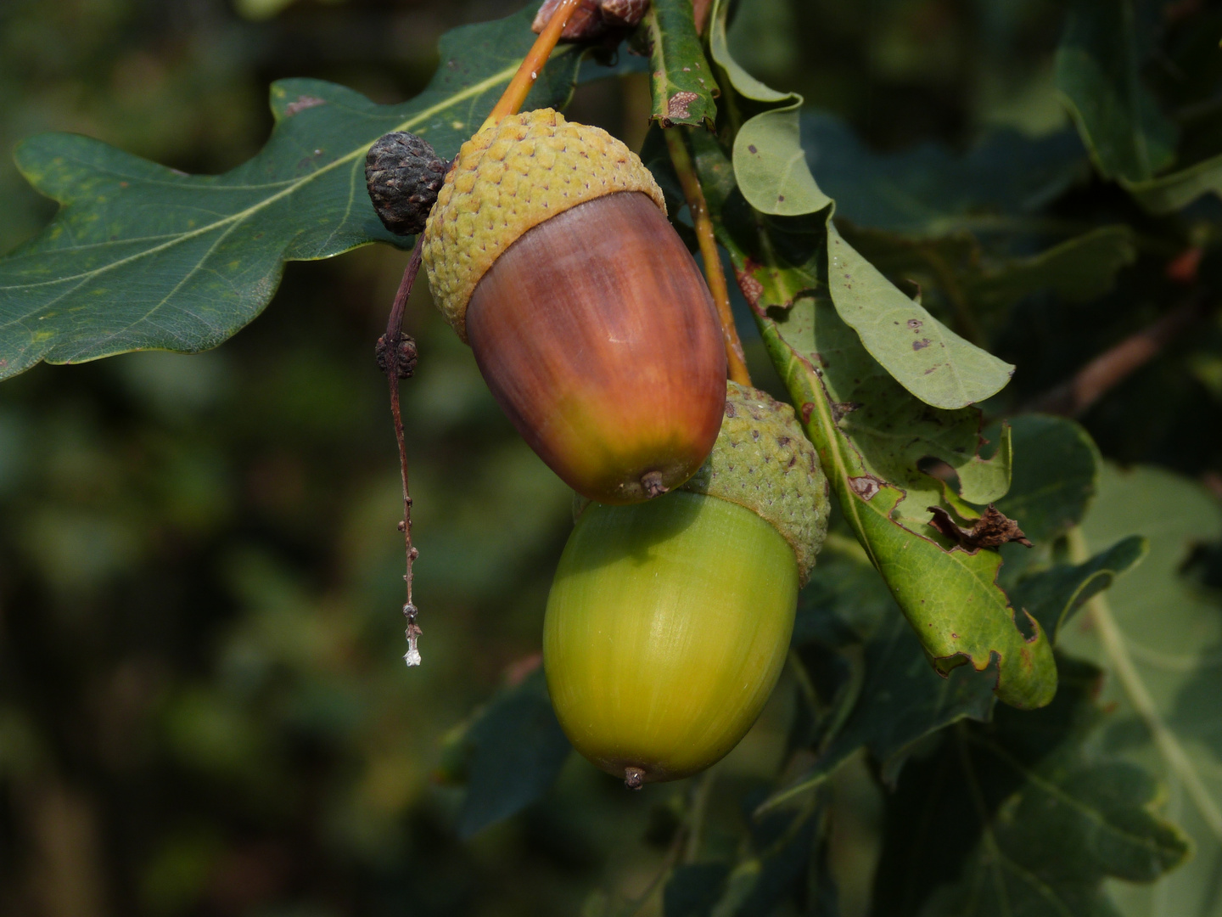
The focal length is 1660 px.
Estimate depth: the green oak leaf at (x=877, y=447). Roughly is fine.
approximately 13 cm
How long would a straight line from the acorn cap at (x=764, y=471) to the brown acorn at (x=580, y=303) be? Roughly is fine.
approximately 2 cm
The green oak leaf at (x=877, y=447) and the oak twig at (x=403, y=368): distance? Roughly is fine.
approximately 4 cm
Quick one: depth of the oak twig at (x=403, y=368)? Roughly is fine.
approximately 13 cm
If I'm looking through this camera, how far away is the acorn cap at (x=764, y=471)? Roughly is fine.
approximately 13 cm
The brown acorn at (x=580, y=303) — depth? Roughly is fine.
approximately 12 cm
